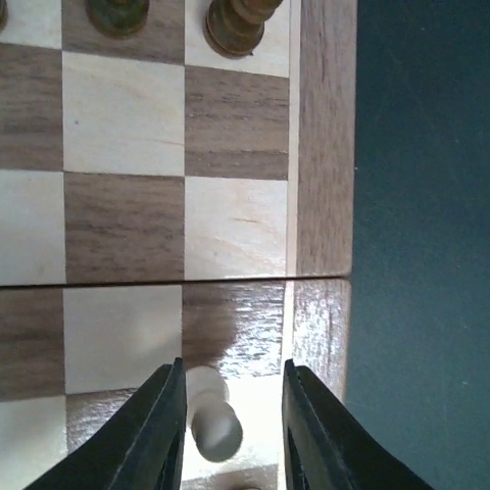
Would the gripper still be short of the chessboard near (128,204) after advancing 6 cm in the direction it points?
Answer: nope
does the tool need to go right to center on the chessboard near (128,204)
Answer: nope
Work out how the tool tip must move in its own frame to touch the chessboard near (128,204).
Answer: left: 2.9 cm; up: 3.6 cm; forward: 2.7 cm
